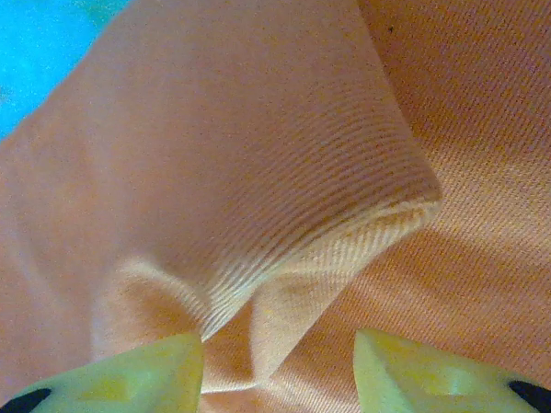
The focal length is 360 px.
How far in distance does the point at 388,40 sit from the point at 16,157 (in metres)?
0.257

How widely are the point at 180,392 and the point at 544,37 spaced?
0.128 meters

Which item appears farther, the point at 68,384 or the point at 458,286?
the point at 458,286

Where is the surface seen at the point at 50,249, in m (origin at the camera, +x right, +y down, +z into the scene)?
(-0.160, 0.031, 0.250)

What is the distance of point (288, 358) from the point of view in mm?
166

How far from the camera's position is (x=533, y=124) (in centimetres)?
10.2

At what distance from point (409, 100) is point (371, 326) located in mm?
86

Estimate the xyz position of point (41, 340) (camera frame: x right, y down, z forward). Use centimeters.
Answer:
(-19.0, 10.9, 28.6)

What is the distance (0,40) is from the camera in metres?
0.226

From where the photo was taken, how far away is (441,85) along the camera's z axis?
4.39 inches

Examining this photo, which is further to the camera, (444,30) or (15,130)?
(15,130)

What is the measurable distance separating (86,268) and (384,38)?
8.35 inches

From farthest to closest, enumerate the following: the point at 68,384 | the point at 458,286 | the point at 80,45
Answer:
1. the point at 80,45
2. the point at 458,286
3. the point at 68,384

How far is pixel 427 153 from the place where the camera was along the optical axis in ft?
0.386

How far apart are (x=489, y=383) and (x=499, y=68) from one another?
86 mm

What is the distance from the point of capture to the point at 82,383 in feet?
0.217

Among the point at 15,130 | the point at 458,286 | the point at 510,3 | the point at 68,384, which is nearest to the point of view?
the point at 68,384

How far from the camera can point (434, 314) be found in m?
0.128

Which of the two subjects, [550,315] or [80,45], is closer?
[550,315]

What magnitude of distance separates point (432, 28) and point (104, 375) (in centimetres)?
12.7

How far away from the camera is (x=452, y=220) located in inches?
4.67

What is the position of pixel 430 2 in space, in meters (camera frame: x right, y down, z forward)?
(0.047, -0.062, 0.108)

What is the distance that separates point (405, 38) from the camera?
113 millimetres
